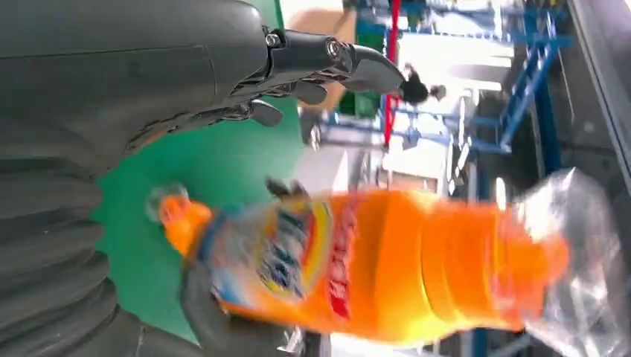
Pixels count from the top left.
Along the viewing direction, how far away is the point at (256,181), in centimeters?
About 81 centimeters.
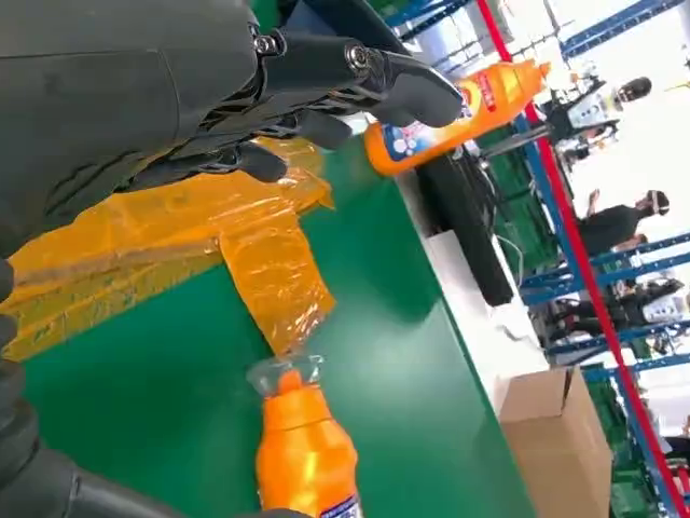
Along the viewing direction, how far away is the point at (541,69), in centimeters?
About 60 centimeters.
